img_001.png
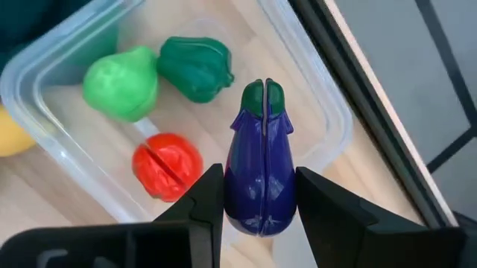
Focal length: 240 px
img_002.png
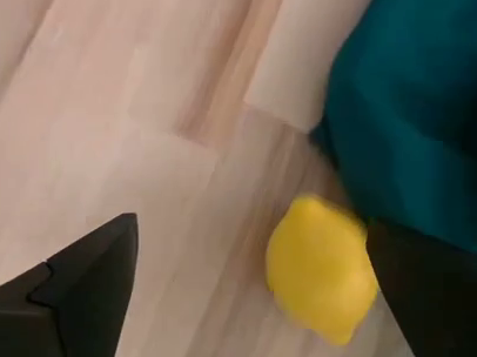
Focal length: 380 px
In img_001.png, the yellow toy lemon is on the left.
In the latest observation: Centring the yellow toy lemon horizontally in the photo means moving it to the left.
